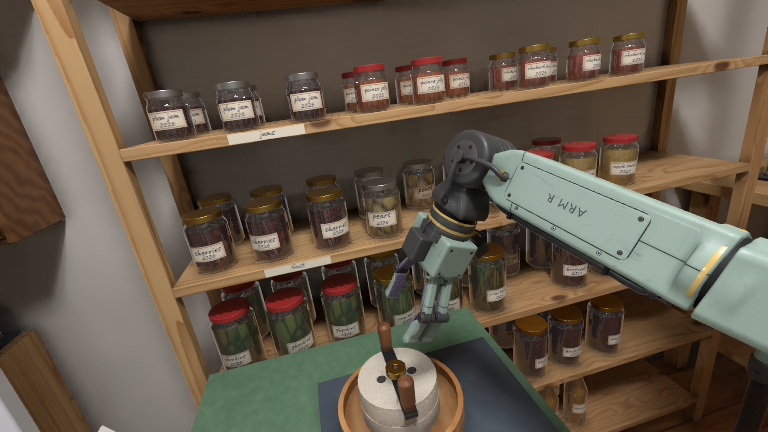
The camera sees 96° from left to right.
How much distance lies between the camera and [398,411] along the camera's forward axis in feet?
1.676

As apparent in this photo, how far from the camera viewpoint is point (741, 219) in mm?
1023

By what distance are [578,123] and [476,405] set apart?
3.172ft

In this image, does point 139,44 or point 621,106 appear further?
point 621,106

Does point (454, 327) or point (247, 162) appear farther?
point (247, 162)

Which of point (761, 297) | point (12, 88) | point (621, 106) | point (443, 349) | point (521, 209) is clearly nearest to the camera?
point (761, 297)

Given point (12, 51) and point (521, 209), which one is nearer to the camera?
point (521, 209)

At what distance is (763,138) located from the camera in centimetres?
94.8

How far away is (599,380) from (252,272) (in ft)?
4.616

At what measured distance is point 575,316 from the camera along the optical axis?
104.6cm

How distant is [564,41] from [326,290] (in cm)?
100.8

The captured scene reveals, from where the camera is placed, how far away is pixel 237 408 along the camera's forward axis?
2.200 ft

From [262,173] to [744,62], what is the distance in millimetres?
1259

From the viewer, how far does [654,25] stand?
3.625ft

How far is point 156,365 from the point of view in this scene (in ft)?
3.462

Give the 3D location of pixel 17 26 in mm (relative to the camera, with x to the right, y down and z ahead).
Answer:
(-795, -411, 753)

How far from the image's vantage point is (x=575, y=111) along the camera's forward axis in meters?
1.131

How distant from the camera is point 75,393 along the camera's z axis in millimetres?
1023

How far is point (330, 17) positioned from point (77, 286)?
0.983 metres

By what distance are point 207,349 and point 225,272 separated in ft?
1.633

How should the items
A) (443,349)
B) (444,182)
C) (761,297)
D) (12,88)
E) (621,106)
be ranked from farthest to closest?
(621,106)
(12,88)
(443,349)
(444,182)
(761,297)

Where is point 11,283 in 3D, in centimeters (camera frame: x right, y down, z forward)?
(-96.3, 17.5, 89.8)

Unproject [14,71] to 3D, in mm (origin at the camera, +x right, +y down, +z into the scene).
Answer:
(-824, -322, 774)
